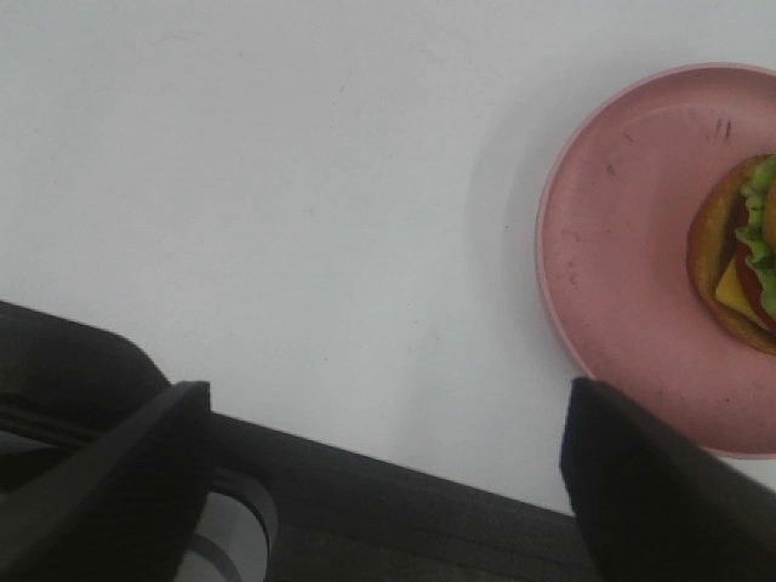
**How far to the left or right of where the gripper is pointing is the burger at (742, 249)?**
Something like 17.0 cm right.

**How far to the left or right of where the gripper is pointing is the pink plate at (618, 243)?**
Something like 13.2 cm right.

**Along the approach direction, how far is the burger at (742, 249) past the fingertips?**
The burger at (742, 249) is 16.7 cm ahead.

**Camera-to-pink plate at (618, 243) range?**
I'd estimate 33.6 cm.

